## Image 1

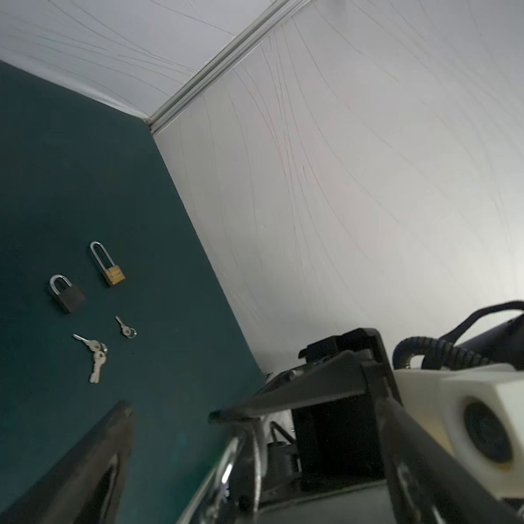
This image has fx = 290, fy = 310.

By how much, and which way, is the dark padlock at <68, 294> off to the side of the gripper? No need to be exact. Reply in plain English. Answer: To be in line with the dark padlock at <68, 294>, the fingertips should slide 25 cm to the left.
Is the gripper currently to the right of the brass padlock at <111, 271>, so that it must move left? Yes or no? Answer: yes
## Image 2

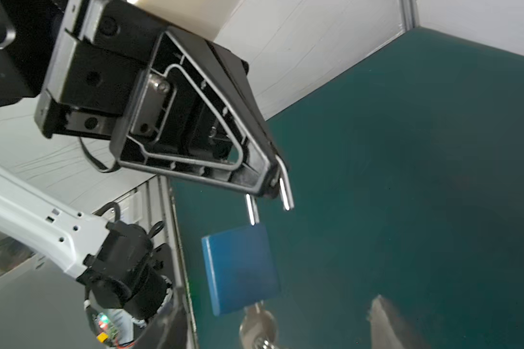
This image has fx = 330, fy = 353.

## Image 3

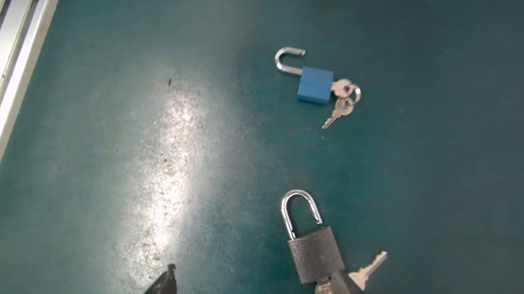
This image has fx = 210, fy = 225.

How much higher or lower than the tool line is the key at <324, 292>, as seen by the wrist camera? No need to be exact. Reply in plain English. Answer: The gripper's vertical error to the key at <324, 292>, expressed in its own frame, is 6 cm down.
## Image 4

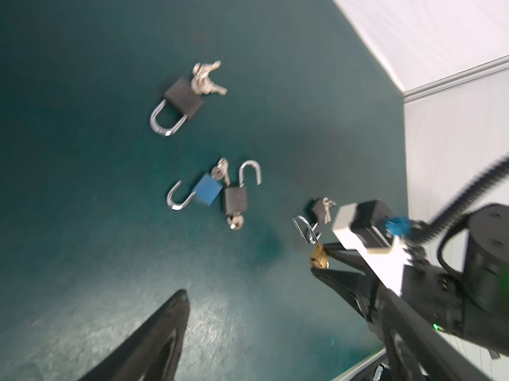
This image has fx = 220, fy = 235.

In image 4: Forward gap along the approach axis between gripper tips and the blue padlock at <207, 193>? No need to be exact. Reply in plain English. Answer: Looking down the gripper's axis, the fingertips are behind the blue padlock at <207, 193> by 15 cm.
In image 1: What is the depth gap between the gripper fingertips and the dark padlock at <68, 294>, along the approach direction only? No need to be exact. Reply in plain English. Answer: The forward distance from the fingertips along the approach axis to the dark padlock at <68, 294> is 27 cm.
